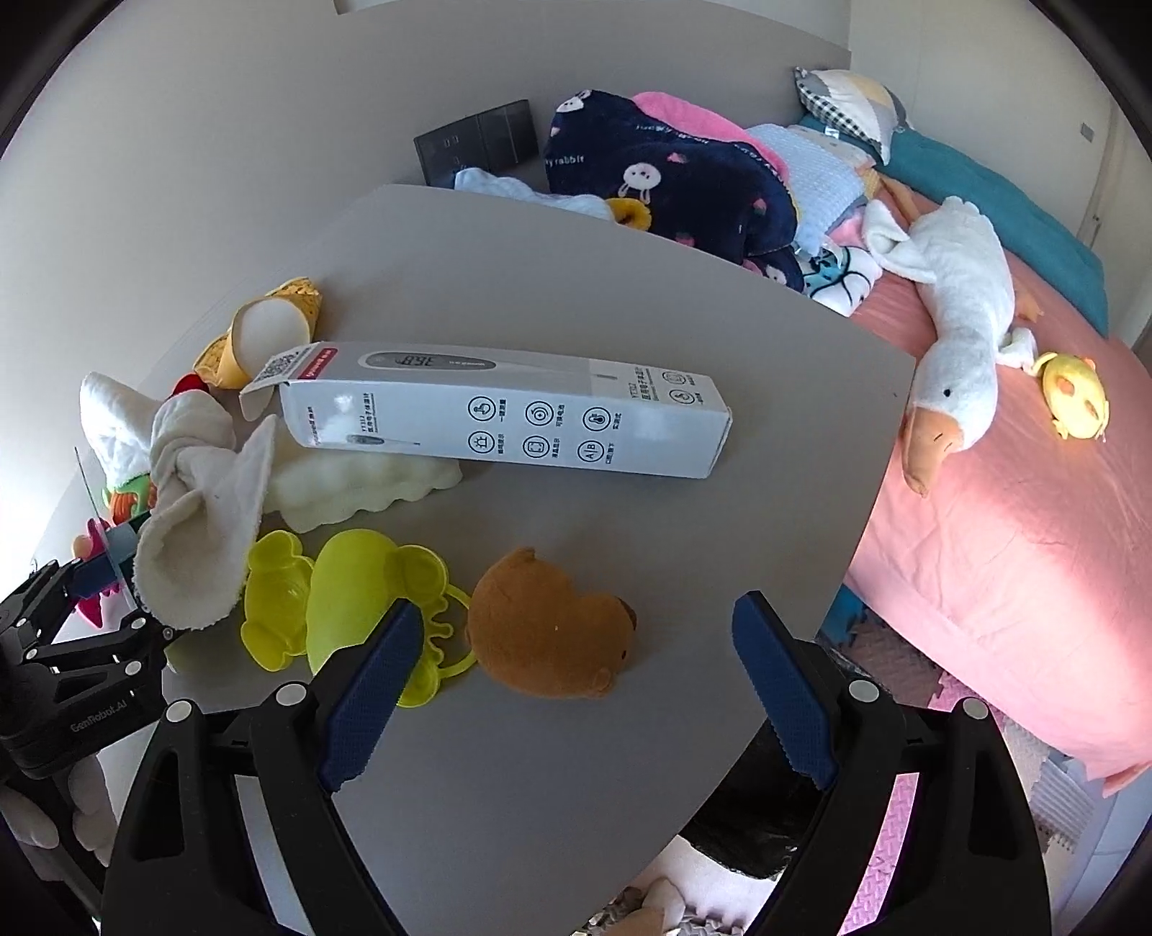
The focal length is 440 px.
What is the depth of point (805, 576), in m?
0.133
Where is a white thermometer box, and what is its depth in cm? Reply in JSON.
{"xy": [503, 417], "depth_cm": 12.8}
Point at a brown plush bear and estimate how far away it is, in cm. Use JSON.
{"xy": [546, 634], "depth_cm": 10.7}
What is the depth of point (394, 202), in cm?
32.2
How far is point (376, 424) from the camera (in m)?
0.127
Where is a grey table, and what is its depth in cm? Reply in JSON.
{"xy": [576, 287], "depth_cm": 21.7}
